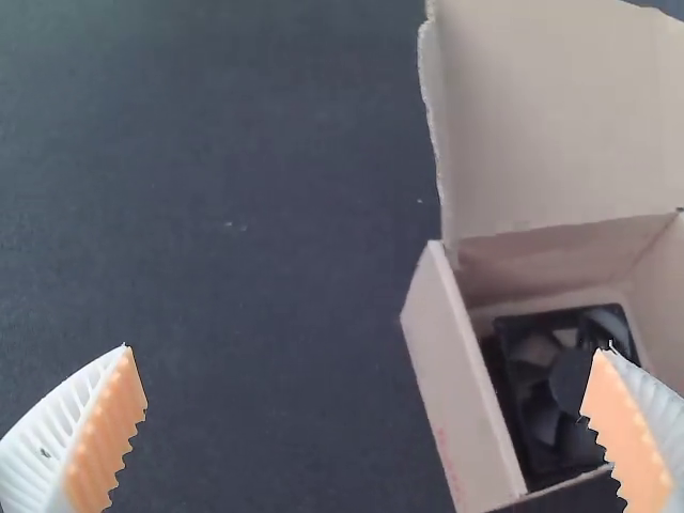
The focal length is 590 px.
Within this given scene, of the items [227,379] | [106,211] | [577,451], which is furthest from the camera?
[106,211]

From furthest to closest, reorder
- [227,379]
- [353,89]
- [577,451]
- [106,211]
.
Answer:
[353,89] → [106,211] → [227,379] → [577,451]

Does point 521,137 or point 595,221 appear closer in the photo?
point 521,137

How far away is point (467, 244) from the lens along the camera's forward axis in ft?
0.947

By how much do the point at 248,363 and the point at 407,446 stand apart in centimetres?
10.2

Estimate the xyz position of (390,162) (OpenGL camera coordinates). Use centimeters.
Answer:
(1.6, 7.5, -41.9)

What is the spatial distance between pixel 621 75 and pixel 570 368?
168 millimetres

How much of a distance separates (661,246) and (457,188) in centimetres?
16.3

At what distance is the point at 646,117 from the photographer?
29.1cm

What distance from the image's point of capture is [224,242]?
0.366 meters

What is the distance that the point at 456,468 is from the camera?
29.4 cm

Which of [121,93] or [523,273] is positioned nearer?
[523,273]

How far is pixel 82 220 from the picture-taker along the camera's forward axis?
0.358m

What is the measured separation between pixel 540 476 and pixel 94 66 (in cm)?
46.6

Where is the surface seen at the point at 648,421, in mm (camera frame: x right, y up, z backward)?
(53, -29, -96)

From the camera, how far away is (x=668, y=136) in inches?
11.74

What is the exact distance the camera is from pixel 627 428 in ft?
0.335

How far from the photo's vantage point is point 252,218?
0.379 meters

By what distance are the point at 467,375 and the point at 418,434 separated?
80 millimetres

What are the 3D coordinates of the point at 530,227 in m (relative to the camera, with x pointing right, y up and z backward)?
(0.083, 0.021, -0.293)

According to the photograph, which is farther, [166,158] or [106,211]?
[166,158]

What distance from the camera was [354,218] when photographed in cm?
39.0

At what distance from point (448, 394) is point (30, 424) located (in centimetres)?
22.5
